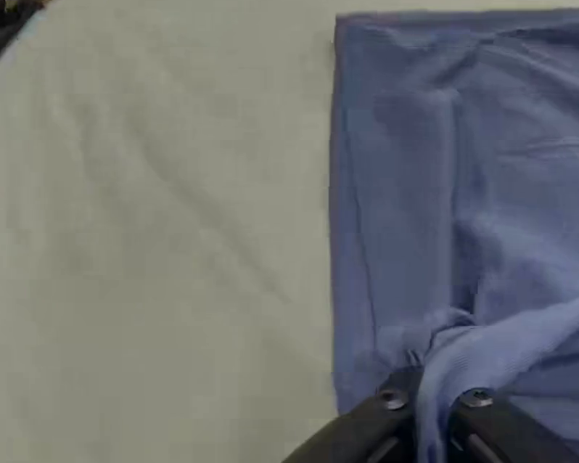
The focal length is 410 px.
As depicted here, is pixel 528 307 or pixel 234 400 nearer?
pixel 528 307

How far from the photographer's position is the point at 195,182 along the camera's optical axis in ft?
0.919

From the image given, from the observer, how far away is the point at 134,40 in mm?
441

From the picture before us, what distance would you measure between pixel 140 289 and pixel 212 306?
0.056 metres

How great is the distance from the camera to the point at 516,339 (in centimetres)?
13.4

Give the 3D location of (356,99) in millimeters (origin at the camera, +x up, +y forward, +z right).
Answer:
(86, 260, 42)

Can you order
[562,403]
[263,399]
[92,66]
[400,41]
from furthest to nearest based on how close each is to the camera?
1. [92,66]
2. [400,41]
3. [263,399]
4. [562,403]

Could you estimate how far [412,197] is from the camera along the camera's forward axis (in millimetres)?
209

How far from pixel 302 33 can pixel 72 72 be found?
308mm

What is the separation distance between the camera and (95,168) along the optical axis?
33.2 centimetres

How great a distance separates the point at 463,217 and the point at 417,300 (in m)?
0.048

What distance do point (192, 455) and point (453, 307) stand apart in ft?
0.490

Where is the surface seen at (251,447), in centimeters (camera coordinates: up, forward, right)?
(-10.2, 18.5, -2.4)

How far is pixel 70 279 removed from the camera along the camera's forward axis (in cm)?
28.0

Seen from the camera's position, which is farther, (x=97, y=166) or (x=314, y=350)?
(x=97, y=166)

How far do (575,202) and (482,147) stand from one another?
61mm

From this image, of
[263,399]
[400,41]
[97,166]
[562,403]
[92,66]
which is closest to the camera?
[562,403]

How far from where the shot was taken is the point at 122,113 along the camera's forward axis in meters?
0.359

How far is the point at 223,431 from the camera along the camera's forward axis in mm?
193

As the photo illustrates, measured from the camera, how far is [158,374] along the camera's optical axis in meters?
0.221

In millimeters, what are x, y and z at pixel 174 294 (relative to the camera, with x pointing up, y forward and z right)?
(-37, 242, -69)

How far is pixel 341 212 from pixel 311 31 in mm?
196

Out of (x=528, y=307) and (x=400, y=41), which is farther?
(x=400, y=41)
